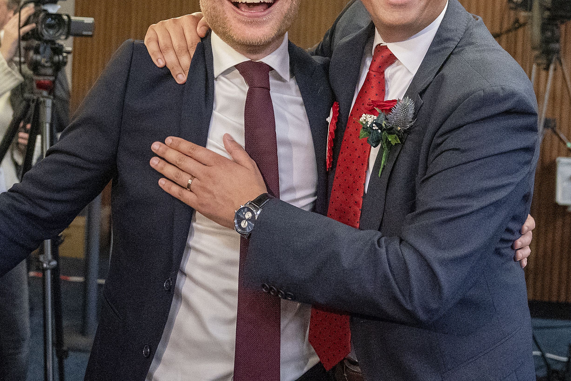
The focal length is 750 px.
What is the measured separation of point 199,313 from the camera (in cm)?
136

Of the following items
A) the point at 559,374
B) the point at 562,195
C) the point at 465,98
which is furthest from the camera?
the point at 562,195

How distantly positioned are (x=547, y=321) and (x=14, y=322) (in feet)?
12.2

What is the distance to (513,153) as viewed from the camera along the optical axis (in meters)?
1.23

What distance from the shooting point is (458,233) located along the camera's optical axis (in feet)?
3.83

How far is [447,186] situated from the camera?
1.18m

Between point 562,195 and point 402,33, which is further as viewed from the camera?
point 562,195

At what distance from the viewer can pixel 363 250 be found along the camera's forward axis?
3.80ft

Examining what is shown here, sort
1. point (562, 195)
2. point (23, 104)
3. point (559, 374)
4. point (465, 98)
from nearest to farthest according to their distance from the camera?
point (465, 98), point (23, 104), point (559, 374), point (562, 195)

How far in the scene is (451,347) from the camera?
4.27 feet

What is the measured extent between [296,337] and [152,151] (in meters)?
0.44

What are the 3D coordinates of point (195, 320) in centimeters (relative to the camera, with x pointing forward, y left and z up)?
(136, 16, -23)

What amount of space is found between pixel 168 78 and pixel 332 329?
1.83 ft

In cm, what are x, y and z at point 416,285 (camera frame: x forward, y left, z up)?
(114, -20, -14)

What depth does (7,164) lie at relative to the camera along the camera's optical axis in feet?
9.72

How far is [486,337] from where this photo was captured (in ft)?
4.34

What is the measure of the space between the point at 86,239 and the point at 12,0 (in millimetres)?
1299

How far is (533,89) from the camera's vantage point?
132cm

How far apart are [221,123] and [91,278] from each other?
2.85 m

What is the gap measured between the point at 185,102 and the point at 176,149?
0.10 meters

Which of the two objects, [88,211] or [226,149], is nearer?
[226,149]

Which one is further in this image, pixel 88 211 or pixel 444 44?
pixel 88 211

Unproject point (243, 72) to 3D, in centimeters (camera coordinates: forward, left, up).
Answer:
(139, 8, 22)
